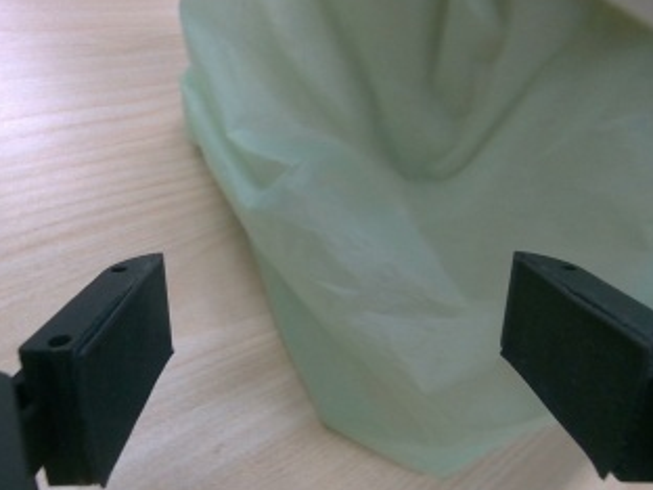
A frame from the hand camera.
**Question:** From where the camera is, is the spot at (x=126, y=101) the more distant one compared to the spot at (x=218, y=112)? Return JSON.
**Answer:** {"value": true}

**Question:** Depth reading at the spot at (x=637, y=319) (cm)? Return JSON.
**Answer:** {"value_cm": 7.1}

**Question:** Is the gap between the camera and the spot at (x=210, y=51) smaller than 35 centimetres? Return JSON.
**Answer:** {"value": true}

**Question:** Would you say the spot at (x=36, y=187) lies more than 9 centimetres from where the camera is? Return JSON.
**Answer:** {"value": true}

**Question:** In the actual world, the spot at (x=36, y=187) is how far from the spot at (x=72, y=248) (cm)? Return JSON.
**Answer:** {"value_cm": 3.5}

